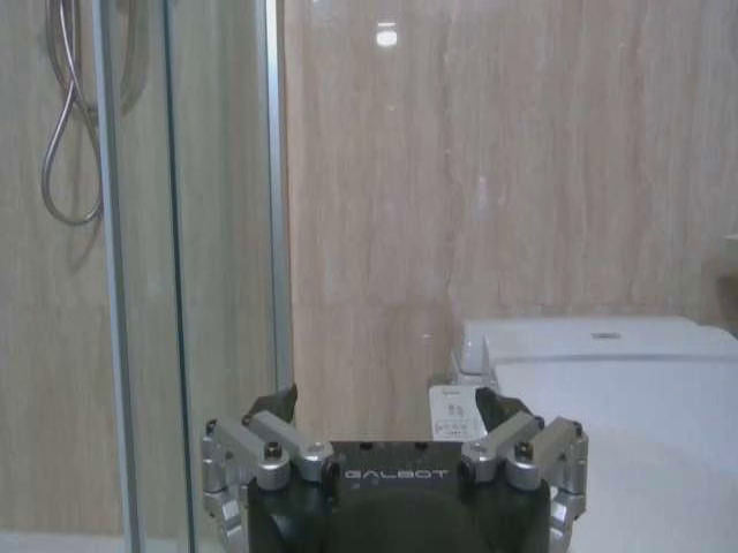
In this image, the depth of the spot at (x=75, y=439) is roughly 35 inches.
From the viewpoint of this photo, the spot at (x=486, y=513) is 5 inches away.
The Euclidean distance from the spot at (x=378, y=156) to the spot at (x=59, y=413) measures 34 inches.
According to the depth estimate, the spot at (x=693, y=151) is 29 inches from the camera.
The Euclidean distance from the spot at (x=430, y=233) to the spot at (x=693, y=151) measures 21 inches.
